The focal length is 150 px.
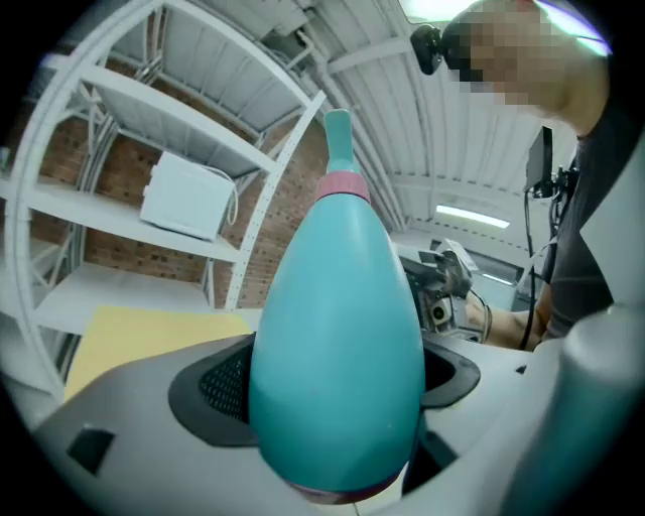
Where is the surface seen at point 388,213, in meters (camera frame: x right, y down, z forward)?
(1.324, -1.001, 3.135)

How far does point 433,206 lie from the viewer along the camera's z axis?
2.731m

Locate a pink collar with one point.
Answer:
(344, 184)

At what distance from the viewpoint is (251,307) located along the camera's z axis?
1487 mm

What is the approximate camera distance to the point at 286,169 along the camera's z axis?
1.355 meters

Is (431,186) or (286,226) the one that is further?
(431,186)

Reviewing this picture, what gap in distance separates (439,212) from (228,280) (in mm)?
3098

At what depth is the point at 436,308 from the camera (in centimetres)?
18.5

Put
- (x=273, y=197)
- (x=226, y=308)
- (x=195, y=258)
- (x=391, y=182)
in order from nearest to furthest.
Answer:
(x=226, y=308) → (x=195, y=258) → (x=273, y=197) → (x=391, y=182)

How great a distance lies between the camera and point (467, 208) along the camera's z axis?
223.2 cm

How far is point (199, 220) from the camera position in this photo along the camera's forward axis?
0.469 meters

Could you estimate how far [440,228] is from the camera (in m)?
3.382

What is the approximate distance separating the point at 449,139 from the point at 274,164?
202.6cm

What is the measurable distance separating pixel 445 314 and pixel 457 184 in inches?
104.92

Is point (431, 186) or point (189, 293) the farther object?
point (431, 186)

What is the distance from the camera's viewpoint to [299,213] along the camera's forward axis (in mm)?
1640

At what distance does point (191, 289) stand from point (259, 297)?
744mm

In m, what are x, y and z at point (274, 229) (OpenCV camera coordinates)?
(-0.530, -0.297, 1.464)
